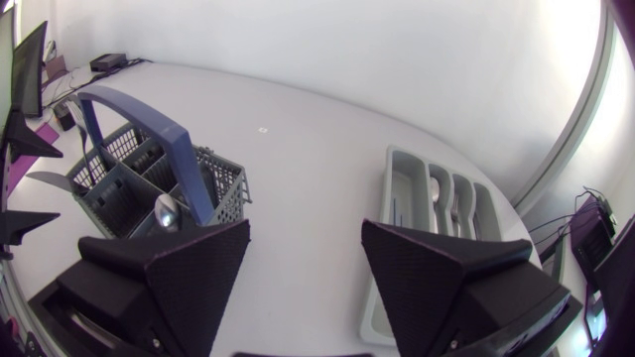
Please determine how far apart point (x=310, y=272) and point (x=196, y=245) are. Use cm. 25.2 cm
Please determine how far apart point (x=416, y=207) and point (x=420, y=15) are. Use cm. 50.5 cm
Please determine how far apart point (x=279, y=259) and point (x=286, y=48) are. Use cm. 59.8 cm
In this image, which is closer: point (x=416, y=207) or point (x=356, y=106)? point (x=416, y=207)
Given point (x=420, y=15) and point (x=196, y=245), return the one closer to the camera. point (x=196, y=245)
Find the depth of point (x=286, y=48). Use cm. 62.5 cm
At what distance from the camera does point (x=279, y=259) appear in cm? 28.7 cm
please estimate depth for point (x=310, y=272)
Use cm. 28.0 cm
